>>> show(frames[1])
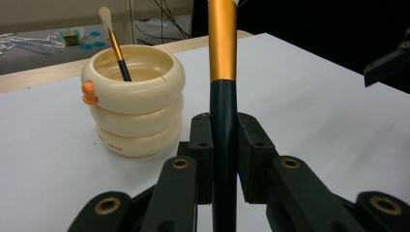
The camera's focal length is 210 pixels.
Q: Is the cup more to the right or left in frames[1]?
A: left
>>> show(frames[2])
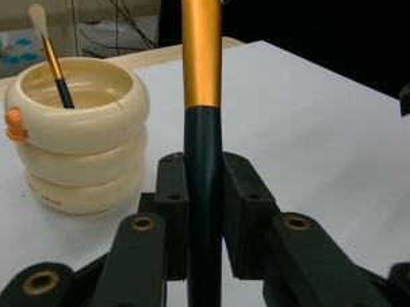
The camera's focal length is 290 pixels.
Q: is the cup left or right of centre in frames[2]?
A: left
